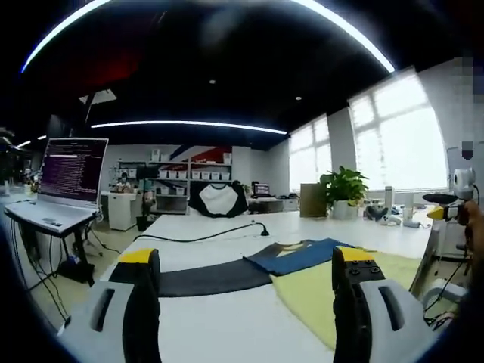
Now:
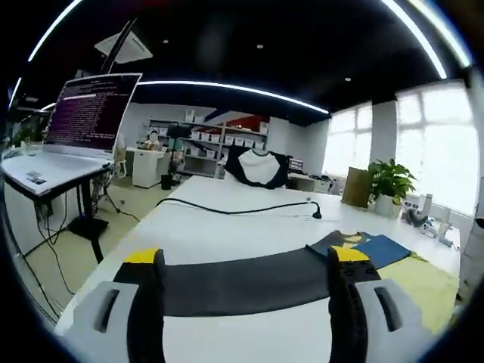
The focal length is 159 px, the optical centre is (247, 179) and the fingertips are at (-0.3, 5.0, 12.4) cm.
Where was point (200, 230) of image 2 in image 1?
[167, 253]
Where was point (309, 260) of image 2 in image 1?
[243, 266]
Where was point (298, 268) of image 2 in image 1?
[232, 272]
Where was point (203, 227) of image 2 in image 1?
[170, 253]
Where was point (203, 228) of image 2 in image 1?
[169, 252]
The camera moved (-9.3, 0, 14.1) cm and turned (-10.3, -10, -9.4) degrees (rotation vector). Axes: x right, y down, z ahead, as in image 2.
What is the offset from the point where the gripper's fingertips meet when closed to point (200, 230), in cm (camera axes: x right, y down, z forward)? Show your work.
In image 1: (167, 253)
Lens distortion: too large to triangulate
Estimated depth ≈ 32.3 cm
Right of the camera ≈ -10.2 cm
Down from the camera ≈ 11.0 cm
From the fingertips = (right, down, depth) − fingertips = (-10.2, 11.0, 32.3) − (-0.3, 5.0, 12.4) = (-9.9, 6.0, 19.9) cm
If I closed now, would that point be between the fingertips? no
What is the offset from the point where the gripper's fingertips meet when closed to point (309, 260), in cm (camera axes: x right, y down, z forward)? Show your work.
In image 1: (243, 266)
Lens distortion: too large to triangulate
Estimated depth ≈ 26.2 cm
Right of the camera ≈ 12.0 cm
Down from the camera ≈ 15.6 cm
From the fingertips = (right, down, depth) − fingertips = (12.0, 15.6, 26.2) − (-0.3, 5.0, 12.4) = (12.3, 10.6, 13.8) cm
If I closed now, would that point be between the fingertips? no
